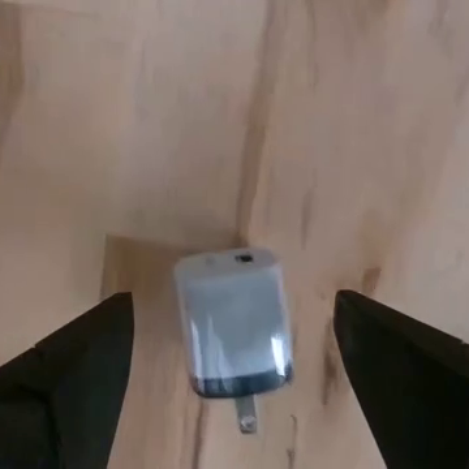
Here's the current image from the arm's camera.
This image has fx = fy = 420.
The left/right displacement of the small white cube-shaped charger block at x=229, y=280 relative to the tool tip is 0.004 meters to the left.
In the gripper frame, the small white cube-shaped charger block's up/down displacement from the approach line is 0.007 meters up.
